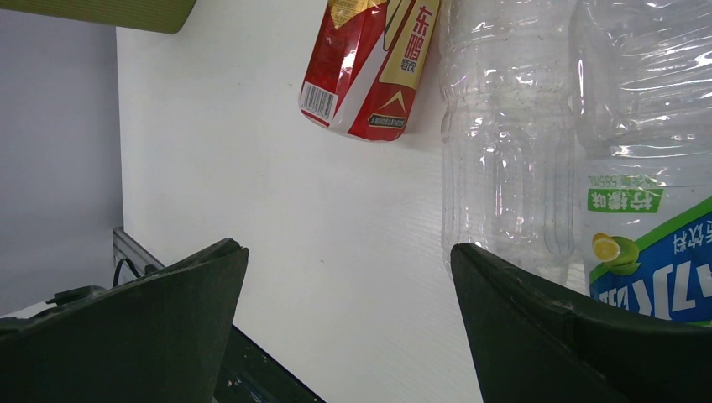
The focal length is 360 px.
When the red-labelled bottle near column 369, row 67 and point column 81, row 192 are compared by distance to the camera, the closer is the red-labelled bottle near column 369, row 67.
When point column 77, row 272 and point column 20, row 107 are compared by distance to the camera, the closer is point column 20, row 107.
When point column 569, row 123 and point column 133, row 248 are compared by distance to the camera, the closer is point column 569, row 123.
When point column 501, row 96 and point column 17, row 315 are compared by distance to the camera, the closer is point column 501, row 96.
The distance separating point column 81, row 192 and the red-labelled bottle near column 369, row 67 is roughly 75 centimetres.
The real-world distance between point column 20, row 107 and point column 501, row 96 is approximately 79 centimetres.
